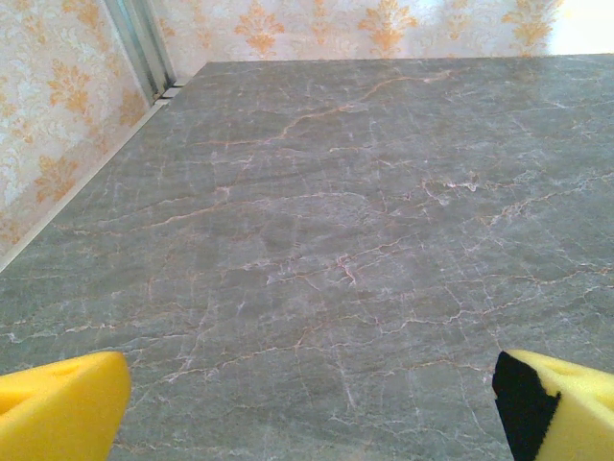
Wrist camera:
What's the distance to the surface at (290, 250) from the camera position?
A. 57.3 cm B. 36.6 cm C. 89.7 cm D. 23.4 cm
D. 23.4 cm
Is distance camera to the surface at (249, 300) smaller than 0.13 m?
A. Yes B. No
B. No
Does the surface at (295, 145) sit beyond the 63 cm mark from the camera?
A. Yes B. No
B. No
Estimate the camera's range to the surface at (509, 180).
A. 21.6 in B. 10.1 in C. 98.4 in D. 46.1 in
B. 10.1 in
